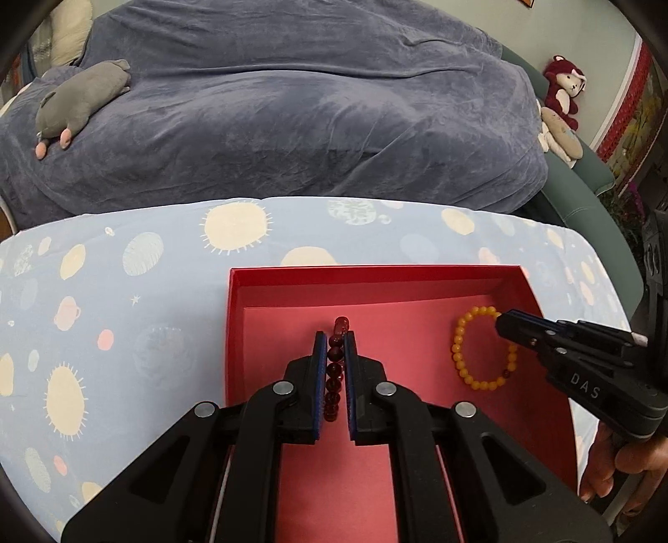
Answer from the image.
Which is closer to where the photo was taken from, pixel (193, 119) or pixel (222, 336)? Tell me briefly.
Going with pixel (222, 336).
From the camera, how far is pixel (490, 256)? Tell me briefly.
Estimated at 27 cm.
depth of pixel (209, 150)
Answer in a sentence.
That's 52 cm.
